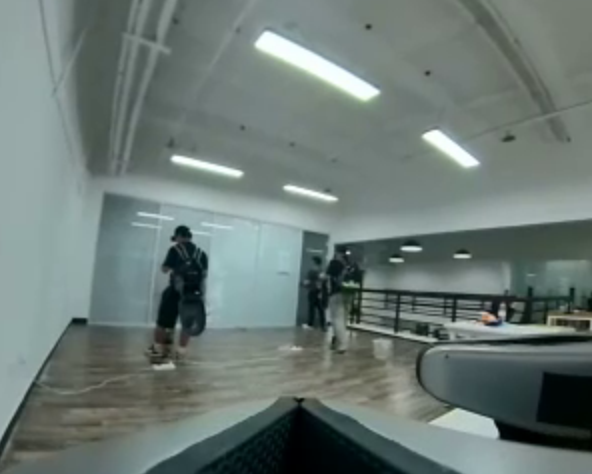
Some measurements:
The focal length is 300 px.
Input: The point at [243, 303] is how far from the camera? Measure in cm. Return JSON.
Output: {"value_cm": 554.4}
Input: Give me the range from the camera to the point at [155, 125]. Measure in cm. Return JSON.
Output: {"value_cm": 453.3}
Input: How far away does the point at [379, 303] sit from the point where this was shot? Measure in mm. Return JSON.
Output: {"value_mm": 5717}
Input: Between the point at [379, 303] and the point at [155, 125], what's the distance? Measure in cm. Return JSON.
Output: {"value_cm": 513.7}
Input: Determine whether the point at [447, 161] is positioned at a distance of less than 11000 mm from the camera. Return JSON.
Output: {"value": true}
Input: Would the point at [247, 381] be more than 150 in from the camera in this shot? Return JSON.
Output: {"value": false}
